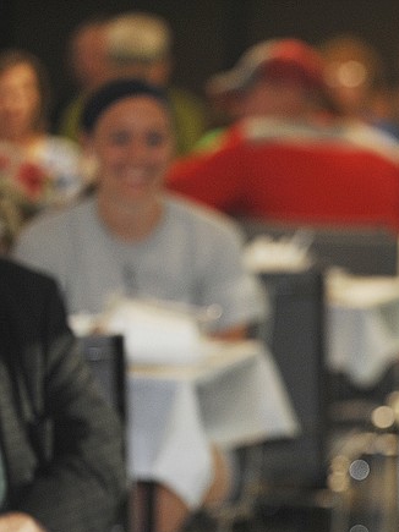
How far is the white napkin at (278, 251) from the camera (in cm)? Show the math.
Edges: (244, 255), (310, 252)
True size ≈ 18.8 cm
Apparent size = √((310 - 244)² + (255 - 252)²) = 66 px
Focal length ≈ 3320 px
Depth = focal length × true size / apparent size = 3320 × 18.8 / 66 = 945.7 cm
